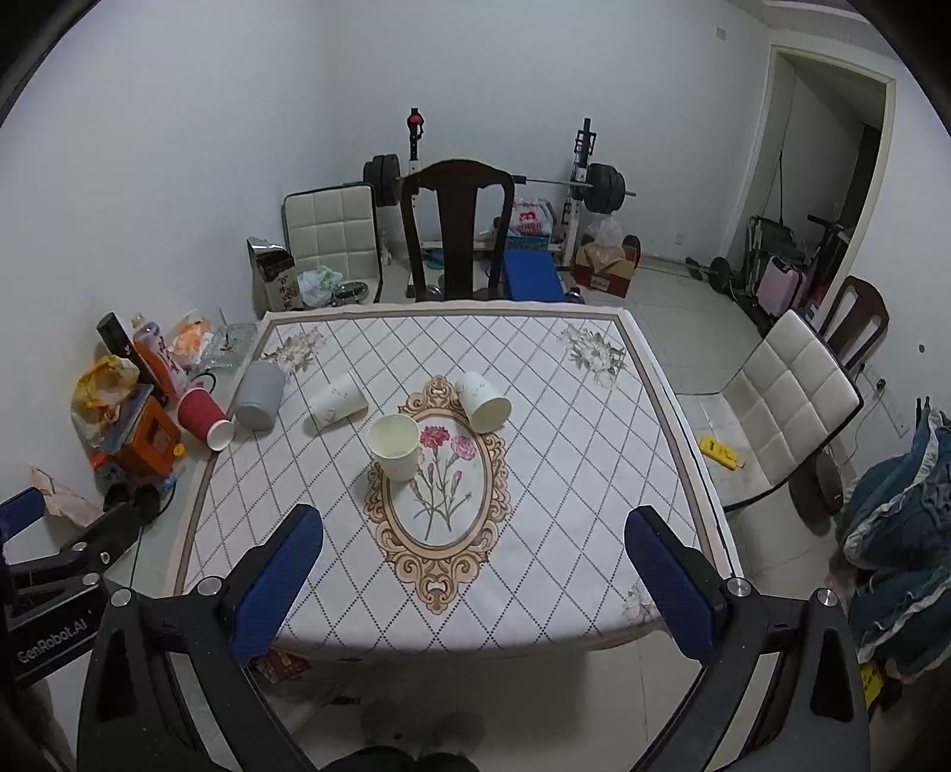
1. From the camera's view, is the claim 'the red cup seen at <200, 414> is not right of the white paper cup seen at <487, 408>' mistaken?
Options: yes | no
no
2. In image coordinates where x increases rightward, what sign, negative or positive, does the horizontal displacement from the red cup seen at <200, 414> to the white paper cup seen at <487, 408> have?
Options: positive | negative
positive
